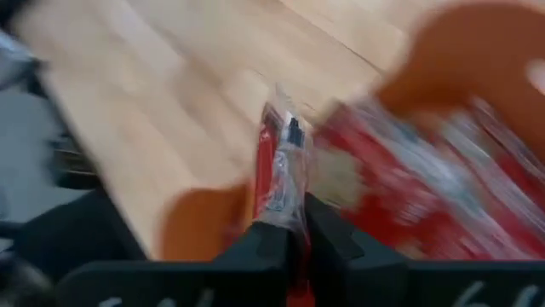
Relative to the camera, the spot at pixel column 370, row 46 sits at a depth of 0.298 m.
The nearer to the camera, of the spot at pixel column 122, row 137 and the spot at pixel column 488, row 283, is the spot at pixel column 488, row 283.
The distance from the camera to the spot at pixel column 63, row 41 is 0.493 m.
